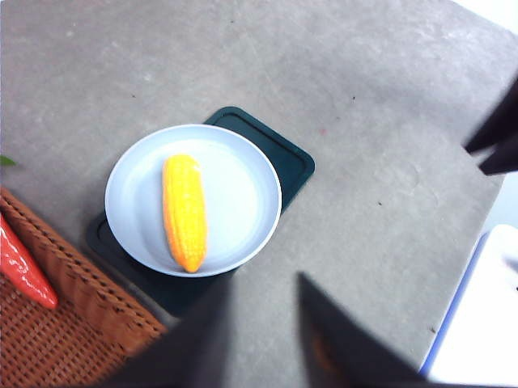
- Suppose the picture is shown in a mirror. Does the brown wicker basket at (x=74, y=343) then appear on the right?
- Yes
- If this photo were flipped top-to-bottom, on which side would the brown wicker basket at (x=74, y=343) appear, right or left?
- Left
